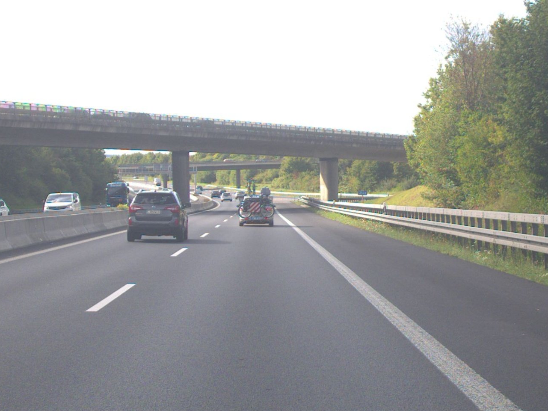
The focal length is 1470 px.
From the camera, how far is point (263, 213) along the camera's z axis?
7340cm

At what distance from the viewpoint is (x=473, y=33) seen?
71657 mm

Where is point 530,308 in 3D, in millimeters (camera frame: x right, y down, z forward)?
(3526, 1403, 20151)

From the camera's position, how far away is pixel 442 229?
168ft

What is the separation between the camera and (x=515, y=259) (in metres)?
31.0

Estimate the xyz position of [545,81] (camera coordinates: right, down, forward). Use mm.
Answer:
(8300, -3783, 44906)

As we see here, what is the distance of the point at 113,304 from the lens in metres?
20.5

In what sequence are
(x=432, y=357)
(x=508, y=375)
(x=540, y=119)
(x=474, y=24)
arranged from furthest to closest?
(x=474, y=24), (x=540, y=119), (x=432, y=357), (x=508, y=375)

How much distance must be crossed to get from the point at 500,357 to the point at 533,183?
35811 millimetres

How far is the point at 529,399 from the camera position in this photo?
11116mm

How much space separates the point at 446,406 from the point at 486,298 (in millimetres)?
11616

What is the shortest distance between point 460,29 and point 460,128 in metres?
4.78

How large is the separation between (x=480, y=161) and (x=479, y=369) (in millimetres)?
52607

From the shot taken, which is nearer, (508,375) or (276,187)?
(508,375)

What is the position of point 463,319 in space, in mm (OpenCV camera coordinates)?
(2377, 1424, 18380)

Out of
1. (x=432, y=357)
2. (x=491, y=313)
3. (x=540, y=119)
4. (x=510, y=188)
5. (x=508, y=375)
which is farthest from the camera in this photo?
(x=510, y=188)

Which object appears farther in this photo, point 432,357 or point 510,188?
point 510,188

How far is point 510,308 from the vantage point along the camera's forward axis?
20.1m

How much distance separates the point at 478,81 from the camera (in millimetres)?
71965

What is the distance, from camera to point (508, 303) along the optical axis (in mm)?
21104

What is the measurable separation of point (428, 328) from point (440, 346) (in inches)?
80.9

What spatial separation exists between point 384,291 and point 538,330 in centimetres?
671
